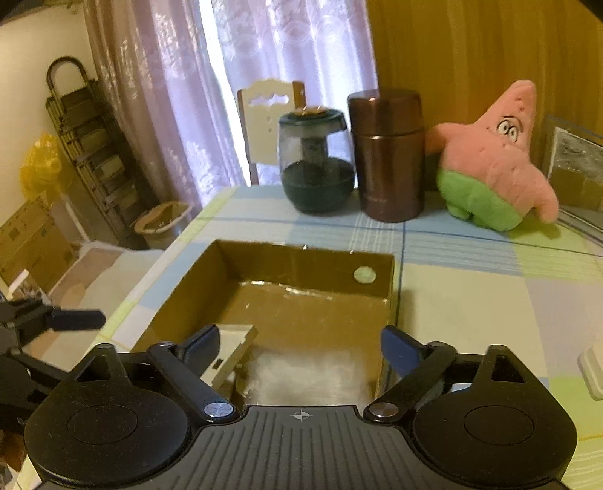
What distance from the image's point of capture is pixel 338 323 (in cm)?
28.8

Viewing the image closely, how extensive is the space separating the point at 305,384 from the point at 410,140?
0.329 m

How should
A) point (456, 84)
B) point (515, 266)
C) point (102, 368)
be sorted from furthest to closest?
point (456, 84)
point (515, 266)
point (102, 368)

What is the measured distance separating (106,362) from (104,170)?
2.071m

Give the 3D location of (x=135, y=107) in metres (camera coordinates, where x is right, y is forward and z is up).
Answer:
(-1.062, 1.400, 0.991)

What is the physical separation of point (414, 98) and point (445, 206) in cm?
18.7

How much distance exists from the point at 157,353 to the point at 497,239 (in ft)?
1.388

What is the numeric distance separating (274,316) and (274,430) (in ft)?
0.851

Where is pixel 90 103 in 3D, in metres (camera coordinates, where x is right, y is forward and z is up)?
(-1.473, 1.339, 1.102)

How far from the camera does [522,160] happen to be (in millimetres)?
276

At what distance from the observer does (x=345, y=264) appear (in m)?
0.297

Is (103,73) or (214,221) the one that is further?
(103,73)

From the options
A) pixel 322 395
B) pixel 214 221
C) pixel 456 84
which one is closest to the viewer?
pixel 322 395

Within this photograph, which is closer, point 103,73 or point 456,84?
point 456,84

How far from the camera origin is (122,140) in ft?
5.308

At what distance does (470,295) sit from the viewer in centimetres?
28.0

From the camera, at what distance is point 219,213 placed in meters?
0.514

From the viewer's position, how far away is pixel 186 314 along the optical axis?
285 millimetres

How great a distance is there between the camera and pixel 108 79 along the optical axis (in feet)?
4.279

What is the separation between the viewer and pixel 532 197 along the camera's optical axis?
28.4 centimetres

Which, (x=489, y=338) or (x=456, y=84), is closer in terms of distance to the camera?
(x=489, y=338)

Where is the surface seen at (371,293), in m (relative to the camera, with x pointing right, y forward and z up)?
(0.080, 0.304, -0.037)

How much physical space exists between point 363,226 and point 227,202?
10.93 inches
